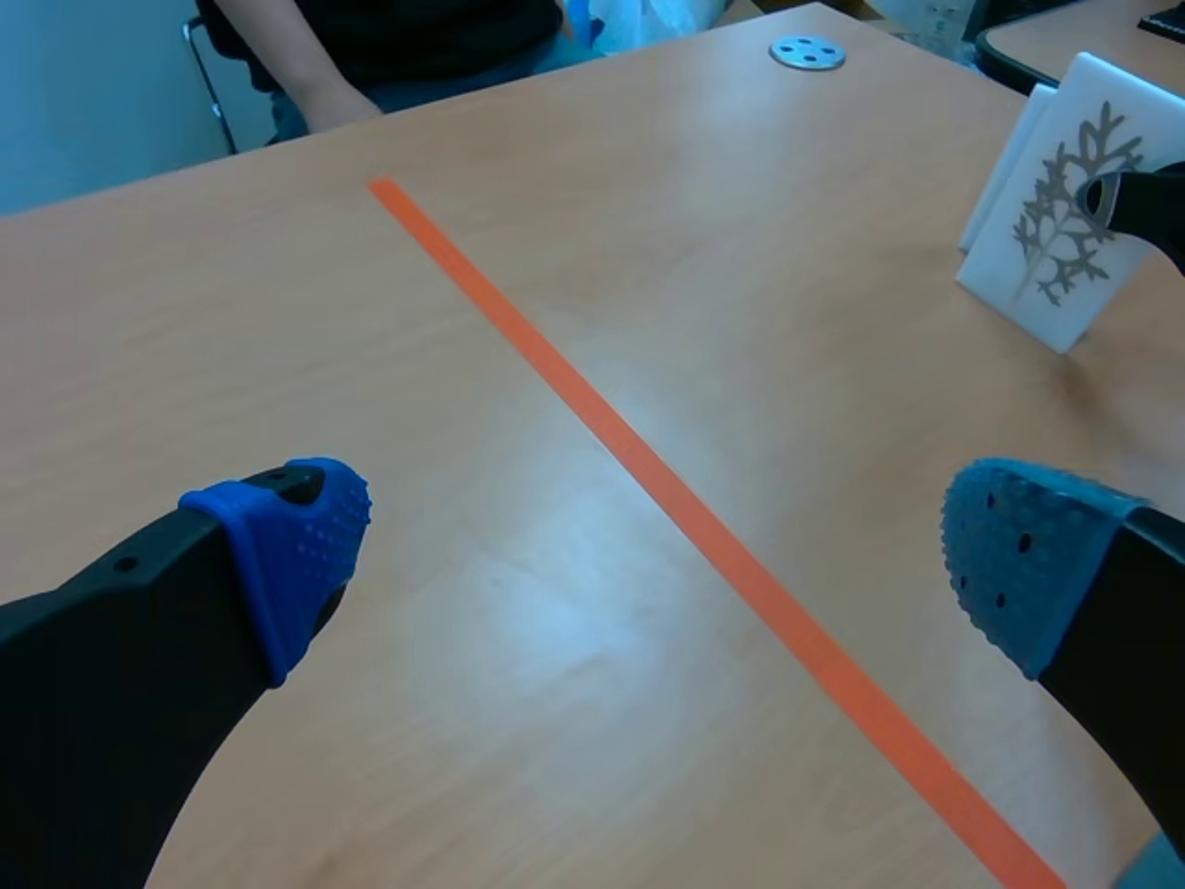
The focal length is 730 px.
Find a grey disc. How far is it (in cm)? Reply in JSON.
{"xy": [800, 50], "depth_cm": 74.6}
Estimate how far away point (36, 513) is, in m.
0.359
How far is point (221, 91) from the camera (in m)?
0.970
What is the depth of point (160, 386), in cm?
41.6
